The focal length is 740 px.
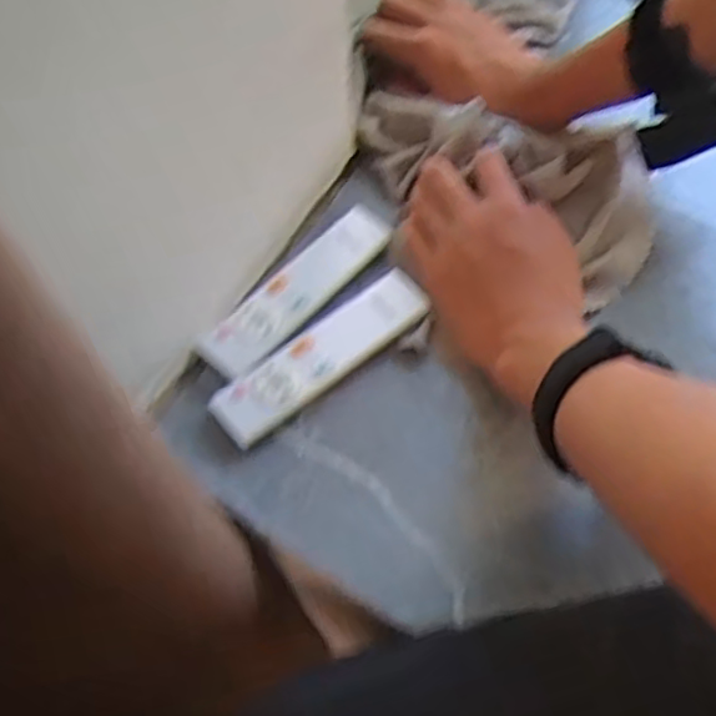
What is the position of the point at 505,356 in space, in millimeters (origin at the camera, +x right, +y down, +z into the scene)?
(79, -1, 398)

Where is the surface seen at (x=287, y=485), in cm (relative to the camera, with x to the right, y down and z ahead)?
(-3.9, 7.0, 40.9)

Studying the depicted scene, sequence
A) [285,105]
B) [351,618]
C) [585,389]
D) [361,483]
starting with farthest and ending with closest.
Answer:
[285,105] → [361,483] → [351,618] → [585,389]

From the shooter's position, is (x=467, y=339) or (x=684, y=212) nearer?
(x=467, y=339)

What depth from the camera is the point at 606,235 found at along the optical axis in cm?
46.5

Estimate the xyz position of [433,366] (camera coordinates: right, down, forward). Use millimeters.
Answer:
(44, 5, 436)

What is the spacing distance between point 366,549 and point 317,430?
72 millimetres

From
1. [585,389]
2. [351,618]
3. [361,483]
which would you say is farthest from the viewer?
[361,483]

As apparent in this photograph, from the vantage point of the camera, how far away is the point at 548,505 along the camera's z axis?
392 millimetres

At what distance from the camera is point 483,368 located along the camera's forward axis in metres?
0.434

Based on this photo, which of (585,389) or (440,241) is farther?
(440,241)

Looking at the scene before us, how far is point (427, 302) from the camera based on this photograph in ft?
1.463

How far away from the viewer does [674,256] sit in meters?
0.463

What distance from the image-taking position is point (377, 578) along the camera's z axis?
0.381m

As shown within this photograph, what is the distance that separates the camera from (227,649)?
0.360 metres

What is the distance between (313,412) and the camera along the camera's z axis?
42.4cm

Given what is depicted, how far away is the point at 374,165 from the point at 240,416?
199 millimetres

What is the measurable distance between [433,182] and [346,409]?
14.9 centimetres

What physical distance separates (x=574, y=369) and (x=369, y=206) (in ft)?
0.708

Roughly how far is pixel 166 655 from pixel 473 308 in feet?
0.797

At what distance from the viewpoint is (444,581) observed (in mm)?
377

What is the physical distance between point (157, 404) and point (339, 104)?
0.221 m

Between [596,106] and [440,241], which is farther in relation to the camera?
[596,106]
